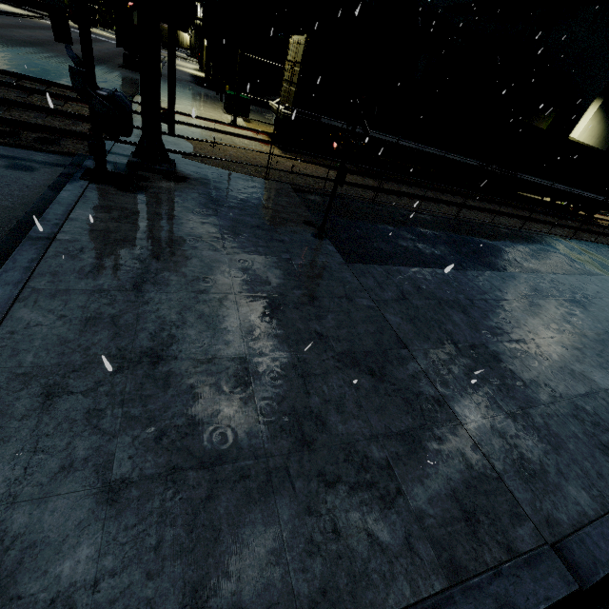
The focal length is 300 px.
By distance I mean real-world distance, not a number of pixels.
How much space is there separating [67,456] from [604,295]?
43.8ft

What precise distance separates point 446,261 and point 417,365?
5.97 m

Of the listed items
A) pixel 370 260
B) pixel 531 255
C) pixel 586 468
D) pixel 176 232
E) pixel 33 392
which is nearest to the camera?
pixel 33 392

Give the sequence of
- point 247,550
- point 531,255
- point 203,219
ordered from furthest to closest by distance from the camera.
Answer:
point 531,255, point 203,219, point 247,550

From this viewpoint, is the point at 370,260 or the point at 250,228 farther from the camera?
the point at 370,260

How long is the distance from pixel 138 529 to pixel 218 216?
5.73 metres

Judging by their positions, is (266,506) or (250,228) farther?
(250,228)

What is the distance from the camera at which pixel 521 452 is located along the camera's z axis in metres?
3.68

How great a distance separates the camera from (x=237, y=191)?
26.8ft

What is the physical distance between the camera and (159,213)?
604 centimetres

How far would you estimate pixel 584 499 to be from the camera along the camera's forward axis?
3.40 metres

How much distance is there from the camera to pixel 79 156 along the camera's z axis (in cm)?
772

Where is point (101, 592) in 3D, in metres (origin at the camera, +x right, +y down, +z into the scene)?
(-1.28, 1.81, 1.92)

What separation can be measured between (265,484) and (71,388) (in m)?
2.02

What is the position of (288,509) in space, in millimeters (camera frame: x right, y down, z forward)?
(-132, 1720, 2555)

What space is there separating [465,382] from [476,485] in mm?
1574

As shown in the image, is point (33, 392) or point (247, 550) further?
point (33, 392)

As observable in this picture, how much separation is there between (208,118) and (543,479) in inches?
674

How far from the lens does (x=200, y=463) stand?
2650 millimetres

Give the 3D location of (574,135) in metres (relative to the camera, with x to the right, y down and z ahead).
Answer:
(24.40, -15.28, 27.55)

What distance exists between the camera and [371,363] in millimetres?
4242

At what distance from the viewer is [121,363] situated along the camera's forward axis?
126 inches

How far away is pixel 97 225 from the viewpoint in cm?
514
